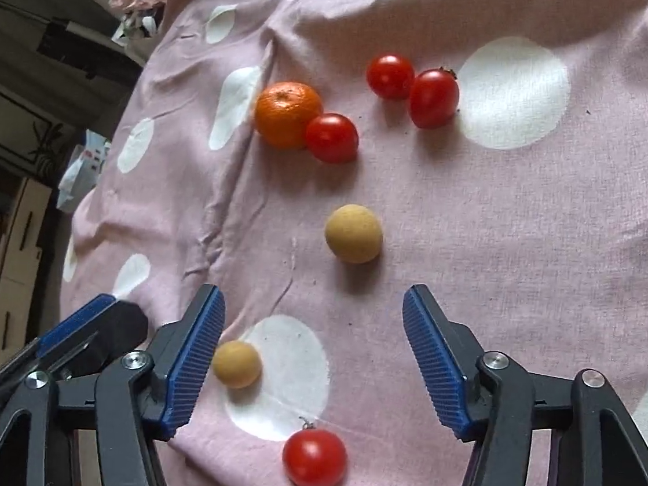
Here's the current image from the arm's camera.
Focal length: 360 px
A grasp on the tan fruit at (353, 233) requires a jaw opening of about 27 millimetres.
From the camera's viewpoint, the closer of the tan fruit at (353, 233) and the orange at (288, 114) is the tan fruit.
The orange at (288, 114) and the lone tomato at (314, 459) sit about 175 millimetres from each other.
